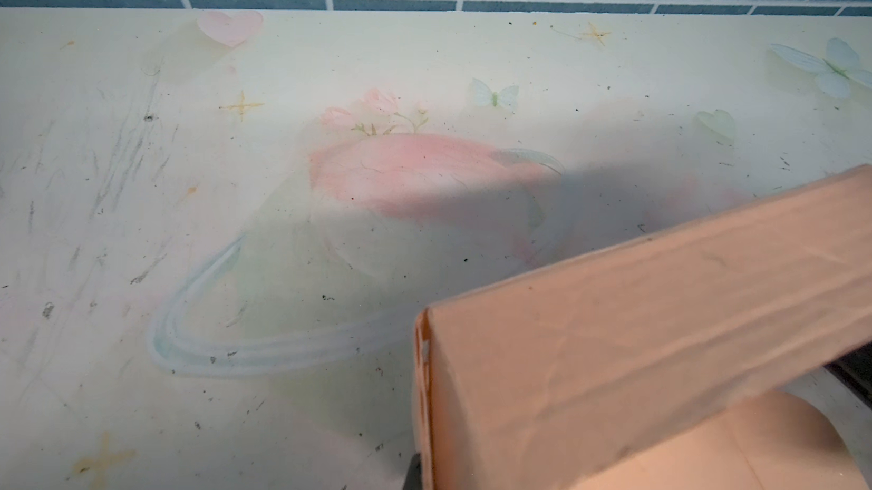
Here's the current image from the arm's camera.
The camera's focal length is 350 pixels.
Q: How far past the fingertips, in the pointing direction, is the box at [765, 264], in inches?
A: 0.8
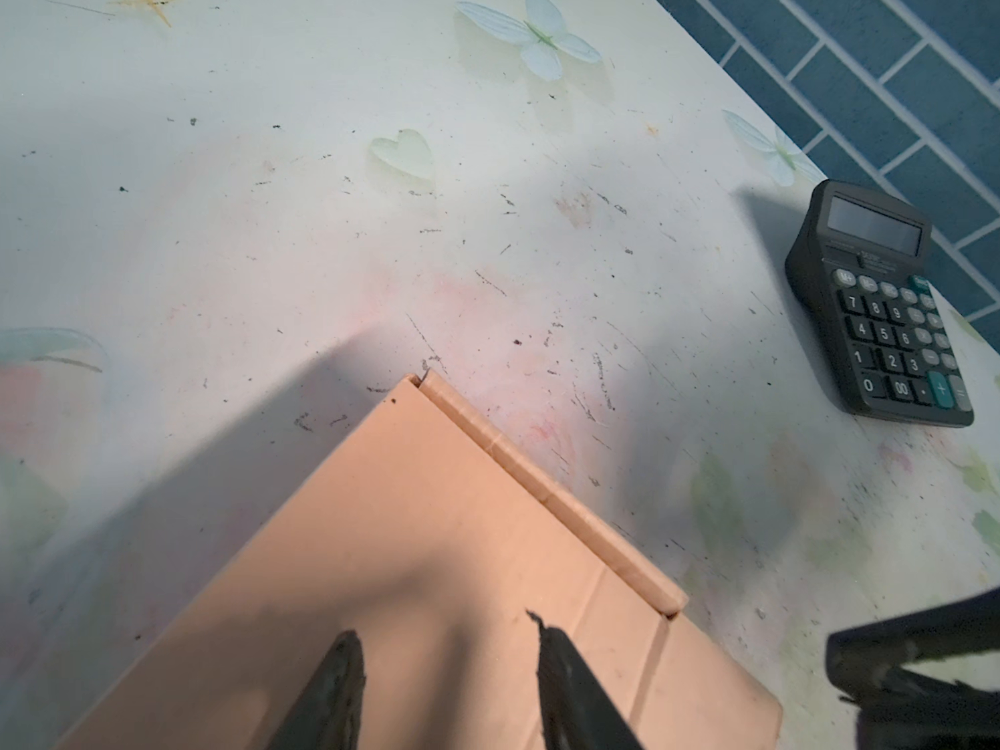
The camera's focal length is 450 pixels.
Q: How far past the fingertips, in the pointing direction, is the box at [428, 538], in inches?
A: 1.0
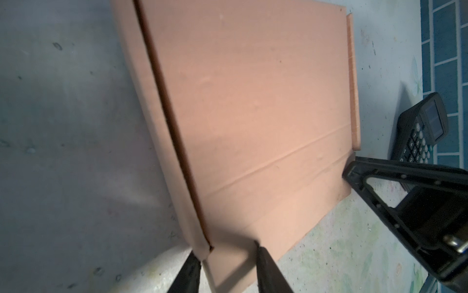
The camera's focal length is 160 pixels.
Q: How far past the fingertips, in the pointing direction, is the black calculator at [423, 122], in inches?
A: 9.2
